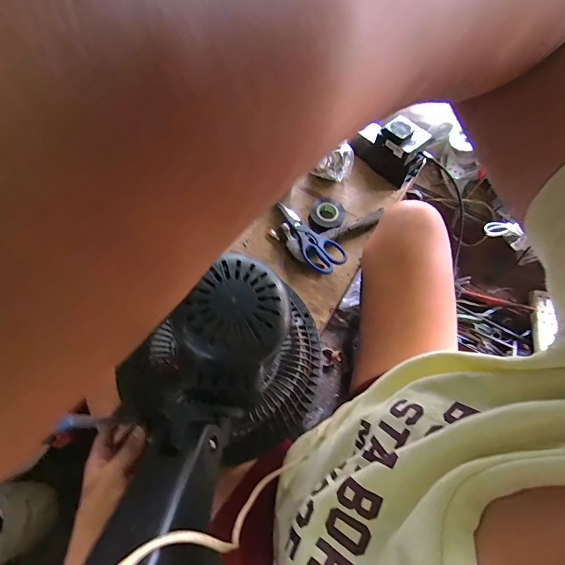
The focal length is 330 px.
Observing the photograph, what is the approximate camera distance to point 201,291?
0.831 feet

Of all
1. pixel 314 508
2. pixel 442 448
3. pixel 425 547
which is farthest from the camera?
pixel 314 508

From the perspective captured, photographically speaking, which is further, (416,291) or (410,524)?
(416,291)

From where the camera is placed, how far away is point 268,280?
270 mm

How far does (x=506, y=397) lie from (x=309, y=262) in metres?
0.378

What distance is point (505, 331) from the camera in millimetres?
801

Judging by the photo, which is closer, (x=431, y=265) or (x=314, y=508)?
(x=314, y=508)

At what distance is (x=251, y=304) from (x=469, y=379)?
17.0 centimetres

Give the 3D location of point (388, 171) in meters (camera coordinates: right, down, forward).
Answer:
(0.213, -0.222, 0.653)

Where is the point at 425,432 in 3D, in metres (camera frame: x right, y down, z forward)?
(0.105, 0.110, 0.240)

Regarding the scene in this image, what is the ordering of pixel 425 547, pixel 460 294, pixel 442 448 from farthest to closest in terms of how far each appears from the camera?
pixel 460 294 > pixel 442 448 > pixel 425 547

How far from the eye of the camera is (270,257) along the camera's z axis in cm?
59.6

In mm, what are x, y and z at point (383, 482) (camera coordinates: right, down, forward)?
(66, 131, 214)

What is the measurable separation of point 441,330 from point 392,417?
336 millimetres

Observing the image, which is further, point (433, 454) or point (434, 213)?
point (434, 213)

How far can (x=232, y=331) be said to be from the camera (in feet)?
0.806

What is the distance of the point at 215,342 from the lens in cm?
24.3

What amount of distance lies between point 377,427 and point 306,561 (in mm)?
106

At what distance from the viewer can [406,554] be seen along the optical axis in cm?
17.7

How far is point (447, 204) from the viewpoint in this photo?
2.757 feet

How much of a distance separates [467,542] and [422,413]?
90 millimetres

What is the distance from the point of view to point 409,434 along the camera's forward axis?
0.810 ft

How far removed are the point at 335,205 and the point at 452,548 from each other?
549 millimetres
